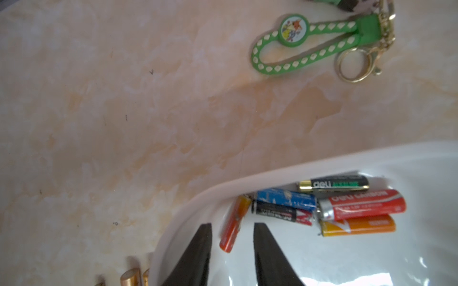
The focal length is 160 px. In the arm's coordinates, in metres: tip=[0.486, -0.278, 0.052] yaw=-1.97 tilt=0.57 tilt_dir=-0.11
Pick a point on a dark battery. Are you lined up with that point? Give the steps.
Dark battery: pixel (285, 212)
Where the gripper would land: (237, 214)
Offset right in the picture ~ 0.034 m
Offset up in the picture ~ 0.004 m
Picture right, in the arm's axes = (cos(yaw), sin(yaw)) = (cos(-1.97), sin(-1.97)) = (-0.389, -0.921)
Picture up, in the arm's axes = (-sin(yaw), cos(yaw)) = (0.921, -0.389)
Move = offset right * picture right + offset up * picture up = 0.034 * (-0.389, -0.921) + 0.004 * (0.921, -0.389) = (-0.010, -0.033) m
Target = tip + move = (0.486, -0.278) + (-0.010, -0.033) = (0.476, -0.311) m
Length of the move = sqrt((-0.010)**2 + (-0.033)**2) = 0.034 m
Lined up (within 0.02 m)? 0.034 >= 0.02, so no
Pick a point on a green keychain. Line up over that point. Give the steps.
Green keychain: pixel (369, 36)
Where the gripper would land: (237, 214)
Offset right in the picture ~ 0.094 m
Offset up in the picture ~ 0.120 m
Picture right, in the arm's axes = (cos(yaw), sin(yaw)) = (cos(-1.97), sin(-1.97)) = (-0.389, -0.921)
Picture up, in the arm's axes = (-sin(yaw), cos(yaw)) = (0.921, -0.389)
Move = offset right * picture right + offset up * picture up = 0.094 * (-0.389, -0.921) + 0.120 * (0.921, -0.389) = (0.074, -0.133) m
Target = tip + move = (0.486, -0.278) + (0.074, -0.133) = (0.560, -0.411) m
Length of the move = sqrt(0.074**2 + (-0.133)**2) = 0.152 m
Lined up already (within 0.02 m)? 0.152 >= 0.02, so no
